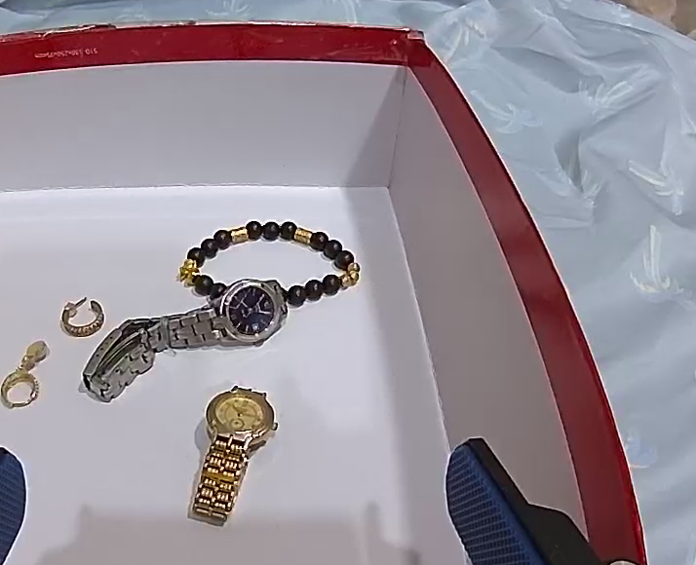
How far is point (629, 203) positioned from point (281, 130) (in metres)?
0.208

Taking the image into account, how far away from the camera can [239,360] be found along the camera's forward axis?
232 millimetres

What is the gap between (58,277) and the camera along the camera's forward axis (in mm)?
253

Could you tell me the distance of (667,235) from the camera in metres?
0.320

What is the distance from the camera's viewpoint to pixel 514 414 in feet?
0.550

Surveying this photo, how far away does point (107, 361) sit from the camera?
8.30 inches

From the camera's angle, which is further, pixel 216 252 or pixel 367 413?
pixel 216 252

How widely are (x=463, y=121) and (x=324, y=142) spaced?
0.099 m

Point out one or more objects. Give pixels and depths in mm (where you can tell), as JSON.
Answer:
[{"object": "red box", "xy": [557, 287], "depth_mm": 150}, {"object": "black bead bracelet", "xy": [274, 258]}, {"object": "gold watch", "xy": [230, 453], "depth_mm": 188}, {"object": "silver watch", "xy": [186, 331], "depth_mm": 227}]

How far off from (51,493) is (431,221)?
0.592 ft

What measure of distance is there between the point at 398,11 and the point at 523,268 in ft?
1.127

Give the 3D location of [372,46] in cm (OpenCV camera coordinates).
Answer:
(1.4, -10.7, 26.2)

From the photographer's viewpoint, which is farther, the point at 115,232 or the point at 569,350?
the point at 115,232

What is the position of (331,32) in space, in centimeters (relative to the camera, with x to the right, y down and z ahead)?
(-0.4, -11.3, 25.7)

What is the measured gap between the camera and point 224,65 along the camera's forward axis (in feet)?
0.849

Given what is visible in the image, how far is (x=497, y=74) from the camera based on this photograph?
1.392 feet

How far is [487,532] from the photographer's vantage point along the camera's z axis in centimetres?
9.4

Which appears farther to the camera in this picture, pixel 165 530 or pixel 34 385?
pixel 34 385
